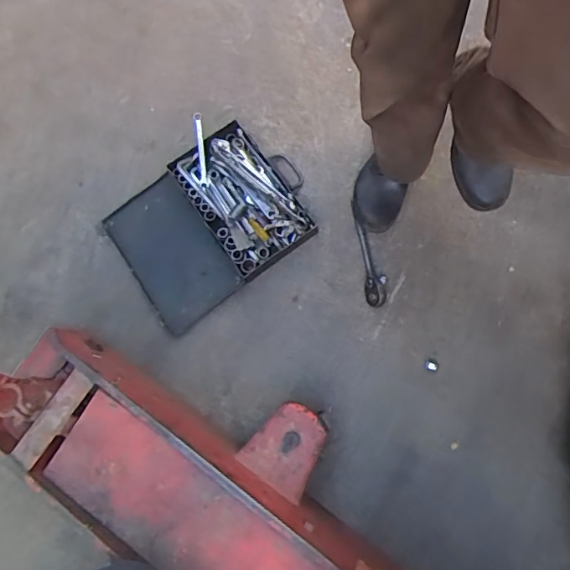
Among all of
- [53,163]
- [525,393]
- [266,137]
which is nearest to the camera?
[525,393]

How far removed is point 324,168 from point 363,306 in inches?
13.34

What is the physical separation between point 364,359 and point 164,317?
44.6cm

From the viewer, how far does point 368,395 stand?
1.040m

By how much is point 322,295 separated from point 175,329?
330 mm

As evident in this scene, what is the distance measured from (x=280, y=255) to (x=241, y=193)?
177mm

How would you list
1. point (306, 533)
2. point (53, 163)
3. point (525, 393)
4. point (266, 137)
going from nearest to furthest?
point (306, 533) → point (525, 393) → point (266, 137) → point (53, 163)

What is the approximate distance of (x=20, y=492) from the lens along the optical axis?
1084 mm

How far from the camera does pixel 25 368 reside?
107.3cm

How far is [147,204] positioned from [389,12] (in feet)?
2.644

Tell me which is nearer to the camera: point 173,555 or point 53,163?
point 173,555

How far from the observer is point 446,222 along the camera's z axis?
1.093 metres

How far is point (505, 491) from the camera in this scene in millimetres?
979

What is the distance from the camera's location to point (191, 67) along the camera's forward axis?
1.253 metres

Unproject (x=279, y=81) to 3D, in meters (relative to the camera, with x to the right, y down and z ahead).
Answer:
(-0.013, -0.526, 1.219)

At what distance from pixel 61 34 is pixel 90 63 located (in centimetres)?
13.1

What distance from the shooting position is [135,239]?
3.885 feet

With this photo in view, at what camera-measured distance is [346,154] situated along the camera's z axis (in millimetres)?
1142

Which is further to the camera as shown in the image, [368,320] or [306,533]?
[368,320]

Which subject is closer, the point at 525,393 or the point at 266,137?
the point at 525,393

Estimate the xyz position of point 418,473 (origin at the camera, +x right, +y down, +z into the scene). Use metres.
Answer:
(0.269, 0.370, 1.014)

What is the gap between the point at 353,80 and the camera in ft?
3.870

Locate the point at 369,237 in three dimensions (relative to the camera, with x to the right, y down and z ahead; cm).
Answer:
(19.2, -10.9, 109.5)
